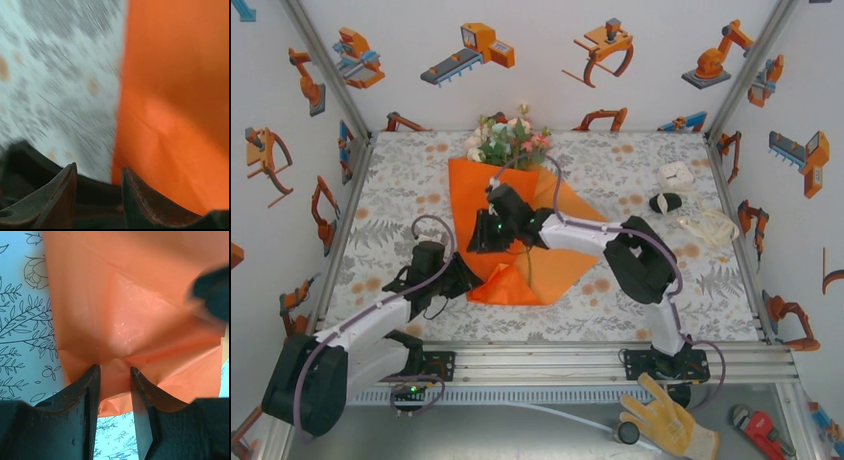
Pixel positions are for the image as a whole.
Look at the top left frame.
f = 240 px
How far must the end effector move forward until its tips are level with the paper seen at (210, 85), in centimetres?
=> 4.8 cm.
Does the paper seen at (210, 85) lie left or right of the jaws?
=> Right.
